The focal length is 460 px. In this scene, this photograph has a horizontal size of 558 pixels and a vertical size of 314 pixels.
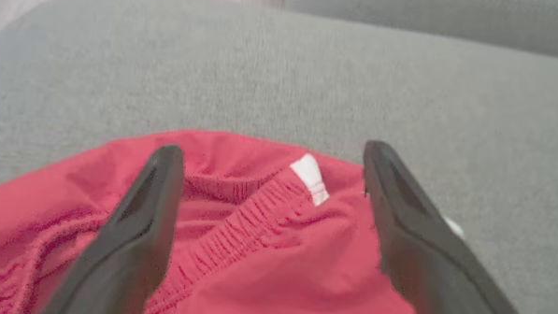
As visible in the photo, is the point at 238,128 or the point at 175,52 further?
the point at 175,52

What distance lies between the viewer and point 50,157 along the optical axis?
0.734 feet

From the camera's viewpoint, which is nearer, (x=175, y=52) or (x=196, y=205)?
(x=196, y=205)

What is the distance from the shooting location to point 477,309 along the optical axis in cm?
6.6

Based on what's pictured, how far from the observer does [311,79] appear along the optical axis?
0.900ft

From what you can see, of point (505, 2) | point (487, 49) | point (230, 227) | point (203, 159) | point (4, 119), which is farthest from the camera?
point (505, 2)

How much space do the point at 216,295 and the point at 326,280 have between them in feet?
0.127

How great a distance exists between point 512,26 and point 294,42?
0.269 metres

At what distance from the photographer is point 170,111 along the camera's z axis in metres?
0.246

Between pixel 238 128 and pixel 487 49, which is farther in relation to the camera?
pixel 487 49

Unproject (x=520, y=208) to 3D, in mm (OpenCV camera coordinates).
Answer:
(124, 26, 239)

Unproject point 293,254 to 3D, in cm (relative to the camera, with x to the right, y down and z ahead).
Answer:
(0.5, 3.4, 16.4)

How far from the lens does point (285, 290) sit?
162 mm

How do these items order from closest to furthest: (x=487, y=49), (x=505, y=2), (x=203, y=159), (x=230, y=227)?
(x=230, y=227) → (x=203, y=159) → (x=487, y=49) → (x=505, y=2)

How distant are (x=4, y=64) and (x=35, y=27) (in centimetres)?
3.5

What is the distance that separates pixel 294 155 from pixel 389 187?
12.0cm

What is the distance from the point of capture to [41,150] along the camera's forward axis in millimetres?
225

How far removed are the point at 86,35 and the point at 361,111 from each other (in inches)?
6.91

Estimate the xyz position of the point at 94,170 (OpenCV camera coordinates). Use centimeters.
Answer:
(-8.0, 0.6, 19.9)

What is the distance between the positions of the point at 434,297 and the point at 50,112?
0.227m

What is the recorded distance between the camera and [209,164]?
0.682ft

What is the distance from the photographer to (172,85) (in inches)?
10.15

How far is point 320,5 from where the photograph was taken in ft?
1.583
